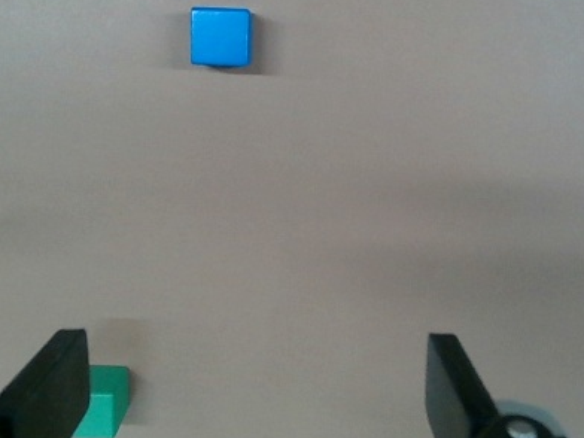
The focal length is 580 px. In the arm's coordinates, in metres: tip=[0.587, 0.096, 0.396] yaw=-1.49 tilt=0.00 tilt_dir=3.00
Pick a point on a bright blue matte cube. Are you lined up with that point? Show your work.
Bright blue matte cube: pixel (219, 27)
Going straight down, the gripper lands at: (287, 149)
Gap right in the picture ≈ -0.056 m
Gap up in the picture ≈ 0.115 m
Picture right, in the arm's axes = (cos(yaw), sin(yaw)) = (cos(-1.49), sin(-1.49)) = (0.081, -0.997)
Picture up, in the arm's axes = (-sin(yaw), cos(yaw)) = (0.997, 0.081)
Move = gap right * picture right + gap up * picture up = -0.056 * (0.081, -0.997) + 0.115 * (0.997, 0.081) = (0.110, 0.065) m
Target = tip + move = (0.587, 0.096) + (0.110, 0.065) = (0.697, 0.161) m
Length of the move = sqrt(0.110^2 + 0.065^2) = 0.128 m
Lined up (within 0.02 m)? 0.128 >= 0.02, so no
